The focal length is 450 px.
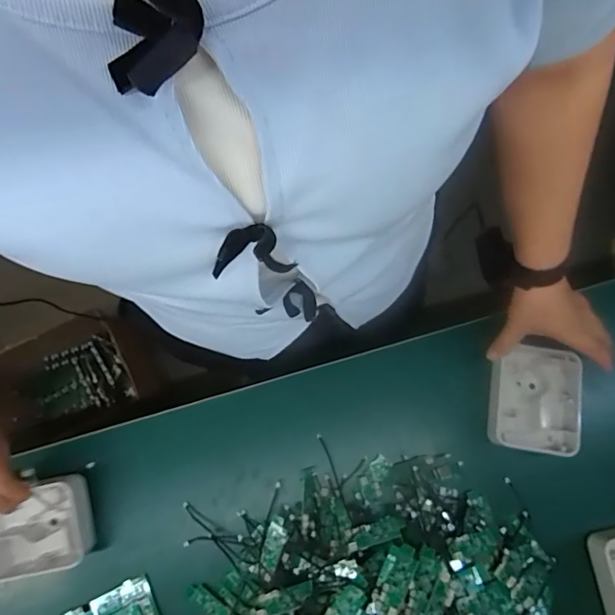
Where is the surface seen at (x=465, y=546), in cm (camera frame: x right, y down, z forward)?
(17.5, 26.5, 49.0)

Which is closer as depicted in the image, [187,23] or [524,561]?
[187,23]

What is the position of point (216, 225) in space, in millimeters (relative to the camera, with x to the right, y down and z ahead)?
(-46, -42, 236)

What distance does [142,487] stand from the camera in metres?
0.655

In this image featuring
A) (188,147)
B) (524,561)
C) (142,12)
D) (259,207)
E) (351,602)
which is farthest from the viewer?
(524,561)

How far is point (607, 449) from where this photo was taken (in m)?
0.597

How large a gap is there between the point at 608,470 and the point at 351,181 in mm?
605

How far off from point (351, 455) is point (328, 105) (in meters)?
0.460

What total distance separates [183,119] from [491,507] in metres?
0.546

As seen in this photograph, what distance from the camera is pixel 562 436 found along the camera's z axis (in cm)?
54.2

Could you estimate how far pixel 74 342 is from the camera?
3.720 feet

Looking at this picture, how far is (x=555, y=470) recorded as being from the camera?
2.200ft

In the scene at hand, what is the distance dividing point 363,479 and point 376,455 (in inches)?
1.32

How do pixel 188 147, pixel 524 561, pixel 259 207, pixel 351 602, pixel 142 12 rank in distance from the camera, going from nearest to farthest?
pixel 142 12, pixel 188 147, pixel 259 207, pixel 351 602, pixel 524 561

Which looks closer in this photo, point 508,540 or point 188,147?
point 188,147

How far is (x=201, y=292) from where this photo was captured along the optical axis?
273mm

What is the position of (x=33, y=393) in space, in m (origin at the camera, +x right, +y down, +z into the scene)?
(-0.702, 0.221, 1.175)

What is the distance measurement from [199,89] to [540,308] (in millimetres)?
457

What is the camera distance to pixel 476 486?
1.795 feet

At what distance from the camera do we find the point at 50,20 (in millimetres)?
165

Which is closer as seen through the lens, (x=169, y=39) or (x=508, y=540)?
(x=169, y=39)

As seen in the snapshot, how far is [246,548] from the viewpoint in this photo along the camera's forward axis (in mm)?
527

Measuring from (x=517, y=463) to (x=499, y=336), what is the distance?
303mm
